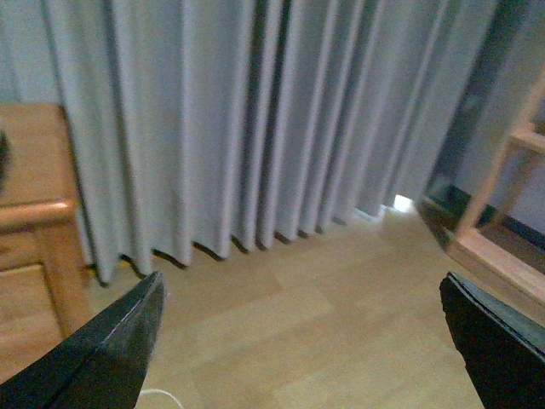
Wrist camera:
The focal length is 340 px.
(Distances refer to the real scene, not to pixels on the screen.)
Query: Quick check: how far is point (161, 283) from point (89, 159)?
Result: 30.1in
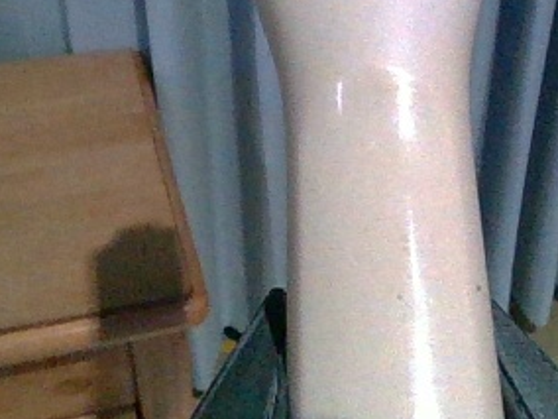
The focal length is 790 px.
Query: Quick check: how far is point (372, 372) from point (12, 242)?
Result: 19.9in
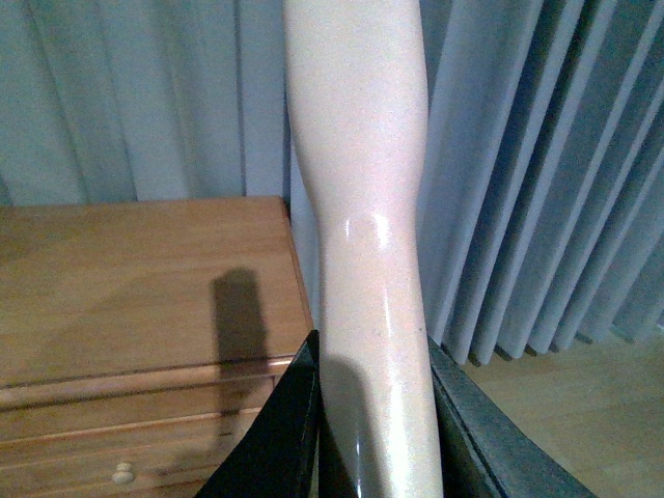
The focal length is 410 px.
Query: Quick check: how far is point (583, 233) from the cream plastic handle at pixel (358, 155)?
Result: 40.1in
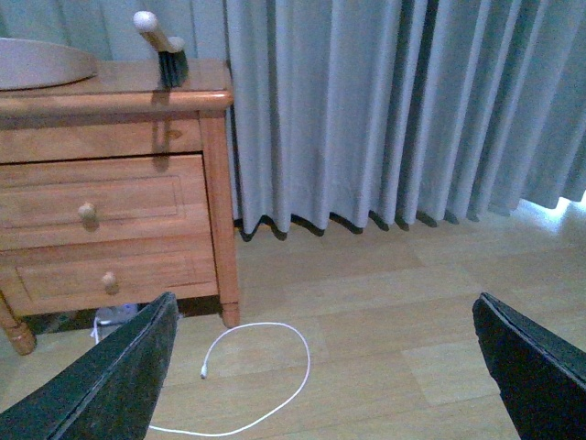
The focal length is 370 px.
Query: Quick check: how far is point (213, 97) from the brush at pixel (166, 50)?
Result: 6.0in
